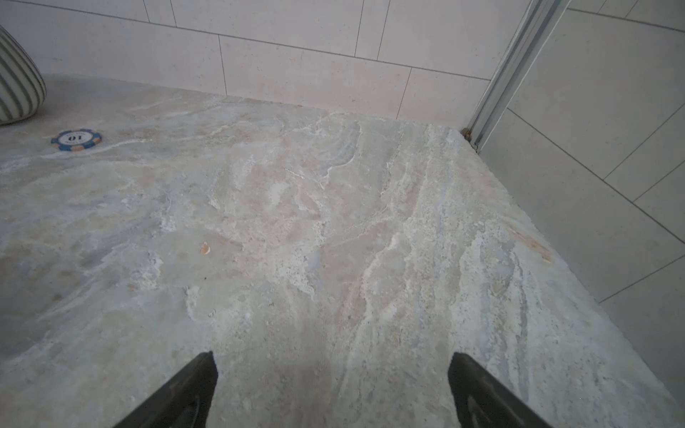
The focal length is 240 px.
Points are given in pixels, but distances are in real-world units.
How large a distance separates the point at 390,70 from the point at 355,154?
185 mm

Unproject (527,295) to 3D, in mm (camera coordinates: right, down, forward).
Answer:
(172, 52, 209)

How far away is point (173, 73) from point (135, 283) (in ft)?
1.245

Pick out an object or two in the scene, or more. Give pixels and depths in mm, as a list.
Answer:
- poker chip [76,140]: 260 mm

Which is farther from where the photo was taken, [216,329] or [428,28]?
[428,28]

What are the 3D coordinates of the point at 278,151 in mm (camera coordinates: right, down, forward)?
(-66, -93, 304)

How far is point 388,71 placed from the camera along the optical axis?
40.5 cm

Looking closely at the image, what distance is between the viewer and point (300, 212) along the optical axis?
0.778 ft

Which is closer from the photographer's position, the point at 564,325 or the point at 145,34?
the point at 564,325

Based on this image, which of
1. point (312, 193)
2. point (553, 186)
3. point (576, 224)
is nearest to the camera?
point (312, 193)

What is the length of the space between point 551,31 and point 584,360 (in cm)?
41.8

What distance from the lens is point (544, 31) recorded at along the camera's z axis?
1.153 feet

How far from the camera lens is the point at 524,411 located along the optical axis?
0.204 feet

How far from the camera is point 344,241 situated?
22.0cm

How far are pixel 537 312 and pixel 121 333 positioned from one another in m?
0.302

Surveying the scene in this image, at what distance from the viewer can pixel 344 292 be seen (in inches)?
7.30

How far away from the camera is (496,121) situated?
0.438m

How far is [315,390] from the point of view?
0.140 meters
